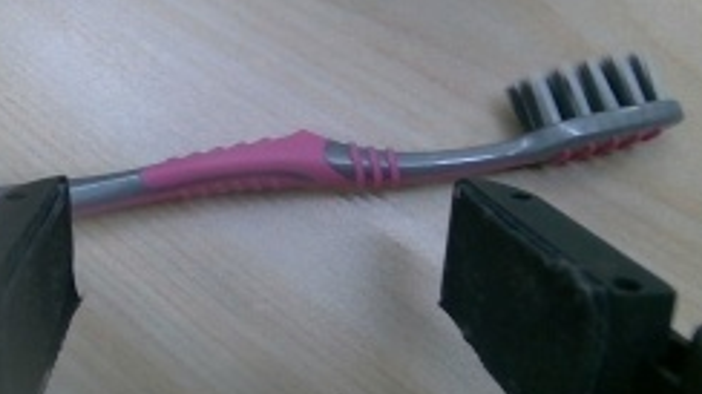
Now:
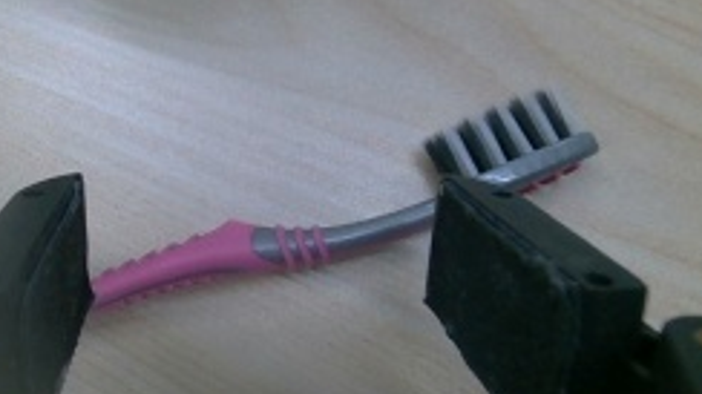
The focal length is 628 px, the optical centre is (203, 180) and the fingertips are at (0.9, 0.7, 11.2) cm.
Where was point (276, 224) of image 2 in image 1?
[350, 141]
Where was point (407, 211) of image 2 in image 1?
[483, 148]
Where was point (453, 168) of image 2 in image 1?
[534, 113]
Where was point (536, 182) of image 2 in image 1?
[617, 139]
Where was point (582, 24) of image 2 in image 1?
[679, 3]
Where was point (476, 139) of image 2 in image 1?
[563, 88]
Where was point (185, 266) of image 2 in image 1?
[253, 164]
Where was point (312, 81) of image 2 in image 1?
[402, 16]
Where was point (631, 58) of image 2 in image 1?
out of view
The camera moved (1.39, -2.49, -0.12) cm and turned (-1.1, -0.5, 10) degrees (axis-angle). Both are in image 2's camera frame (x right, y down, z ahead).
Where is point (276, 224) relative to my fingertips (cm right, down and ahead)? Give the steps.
In image 1: (350, 141)
Lens distortion: small
Corrected for the turn = (350, 141) rotated by (1.1, 0.5, -10) degrees = (346, 103)
Parallax in y = 103 - 224 = -121 px
Pixels from centre = 103 - 180 = -77 px
Depth = (focal length * move down - pixels from centre * move ahead) / parallax = (628 * (-2.49) - (-77) * (-0.12)) / (-121) = (-1563.72 - 9.24) / (-121) = -1572.96 / (-121) = 13.0 cm
Right of the camera = (x - centre x) * depth / focal length = (276 - 203) * 13.0 / 628 = 1.5 cm
Down from the camera = (y - centre y) * depth / focal length = (224 - 180) * 13.0 / 628 = 0.9 cm
Offset = (right, down, depth) - fingertips = (1.5, 0.9, 13.0) - (0.9, 0.7, 11.2) = (0.6, 0.2, 1.8) cm
Would closing now pinch that exact spot? no
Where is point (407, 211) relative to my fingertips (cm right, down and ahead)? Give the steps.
In image 1: (483, 148)
Lens distortion: small
Corrected for the turn = (483, 148) rotated by (1.1, 0.5, -10) degrees = (479, 87)
Parallax in y = 87 - 211 = -124 px
Pixels from centre = 87 - 180 = -93 px
Depth = (focal length * move down - pixels from centre * move ahead) / parallax = (628 * (-2.49) - (-93) * (-0.12)) / (-124) = (-1563.72 - 11.16) / (-124) = -1574.88 / (-124) = 12.7 cm
Right of the camera = (x - centre x) * depth / focal length = (407 - 203) * 12.7 / 628 = 4.1 cm
Down from the camera = (y - centre y) * depth / focal length = (211 - 180) * 12.7 / 628 = 0.6 cm
Offset = (right, down, depth) - fingertips = (4.1, 0.6, 12.7) - (0.9, 0.7, 11.2) = (3.2, -0.1, 1.5) cm
Would closing now pinch that exact spot? maybe
